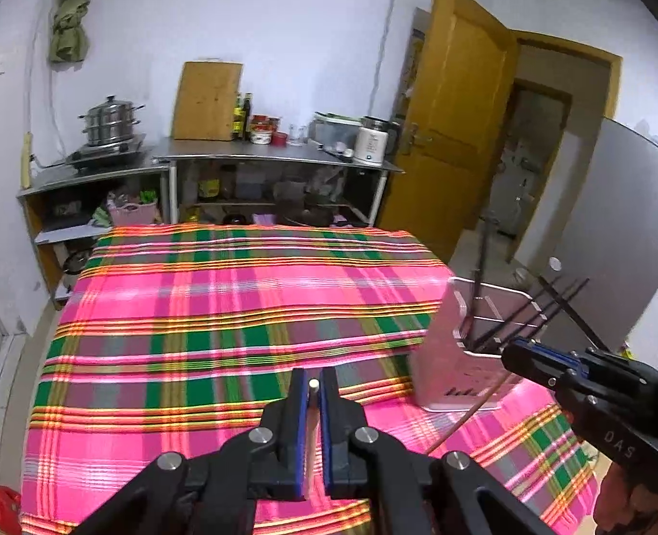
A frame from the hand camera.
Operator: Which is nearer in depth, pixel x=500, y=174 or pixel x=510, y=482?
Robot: The closer one is pixel x=510, y=482.
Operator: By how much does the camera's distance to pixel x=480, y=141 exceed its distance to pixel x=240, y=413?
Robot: Roughly 138.5 centimetres.
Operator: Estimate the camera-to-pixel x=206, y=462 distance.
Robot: It's roughly 6.2 centimetres from the lens.
